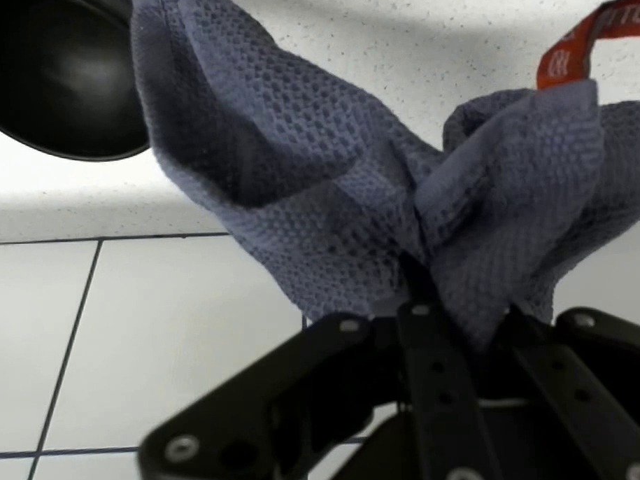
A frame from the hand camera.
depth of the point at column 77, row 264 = 50.4 cm
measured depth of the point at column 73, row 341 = 45.9 cm
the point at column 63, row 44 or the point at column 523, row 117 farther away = the point at column 63, row 44
